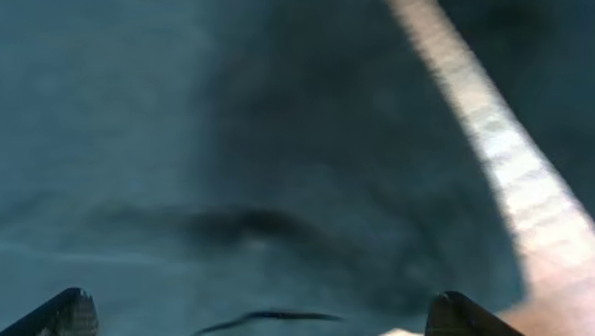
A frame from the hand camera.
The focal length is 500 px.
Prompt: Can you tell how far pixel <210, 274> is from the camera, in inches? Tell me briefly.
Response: Pixel <210, 274> sits 7.7 inches from the camera.

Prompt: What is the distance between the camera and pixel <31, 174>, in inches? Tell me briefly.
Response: The depth of pixel <31, 174> is 6.9 inches.

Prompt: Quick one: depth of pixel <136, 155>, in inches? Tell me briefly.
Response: The photo places pixel <136, 155> at a depth of 6.6 inches.

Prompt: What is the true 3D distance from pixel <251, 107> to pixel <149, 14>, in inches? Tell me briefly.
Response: distance from pixel <251, 107> to pixel <149, 14> is roughly 1.6 inches

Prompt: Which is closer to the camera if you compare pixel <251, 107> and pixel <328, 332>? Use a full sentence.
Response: Comparing pixel <251, 107> and pixel <328, 332>, the smaller distance from the camera belongs to pixel <251, 107>.

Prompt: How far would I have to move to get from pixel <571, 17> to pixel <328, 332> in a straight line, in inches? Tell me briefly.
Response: From pixel <571, 17> to pixel <328, 332> it is 5.5 inches.

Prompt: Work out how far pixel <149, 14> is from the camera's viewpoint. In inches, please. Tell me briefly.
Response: The photo places pixel <149, 14> at a depth of 5.6 inches.

